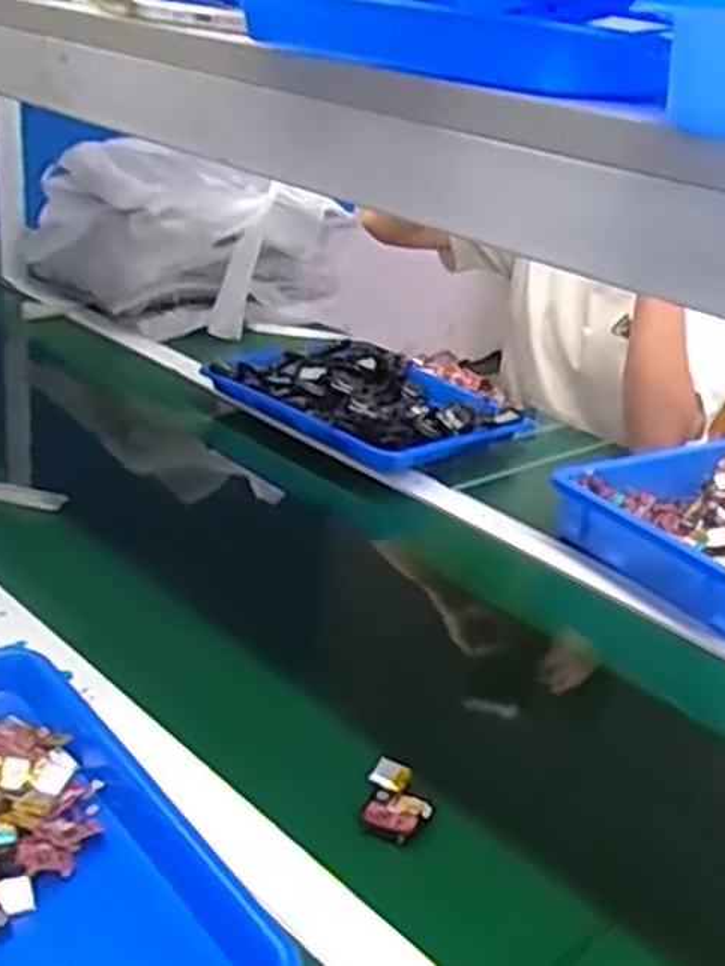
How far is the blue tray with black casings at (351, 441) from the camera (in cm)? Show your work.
Endpoints: (204, 366), (530, 427)
Actual size: about 39.6 cm
Size in the image = sqrt((530 - 204)^2 + (427 - 366)^2) = 332 px
Focal length: about 1020 px
Distance = focal length * actual size / size in the image = 1020 * 39.6 / 332 = 121.7 cm
